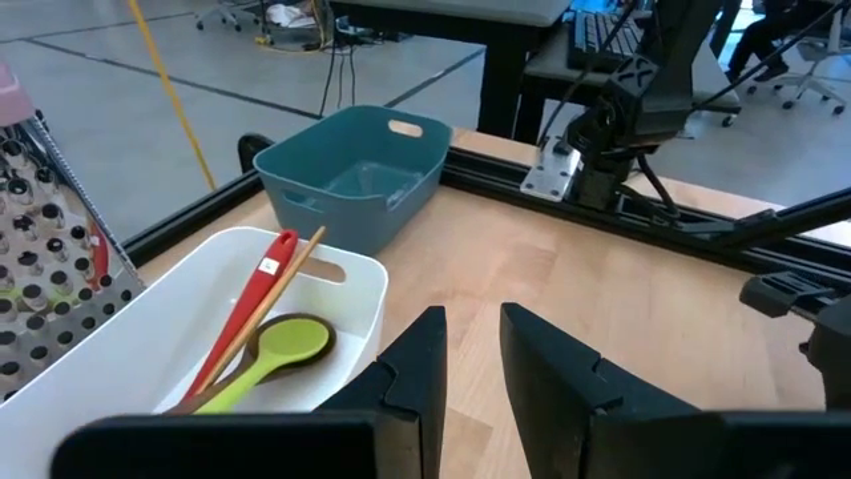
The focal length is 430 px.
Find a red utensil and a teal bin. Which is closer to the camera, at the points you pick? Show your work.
Red utensil: at (279, 253), depth ≈ 29.7 cm
Teal bin: at (350, 174), depth ≈ 54.6 cm
Comparison: 29.7 < 54.6
Closer: red utensil
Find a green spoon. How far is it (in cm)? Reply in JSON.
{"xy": [297, 338], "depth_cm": 30.9}
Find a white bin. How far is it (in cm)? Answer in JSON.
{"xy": [125, 373], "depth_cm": 25.5}
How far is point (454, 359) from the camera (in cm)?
33.5
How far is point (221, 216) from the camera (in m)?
0.472
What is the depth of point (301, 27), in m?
4.112
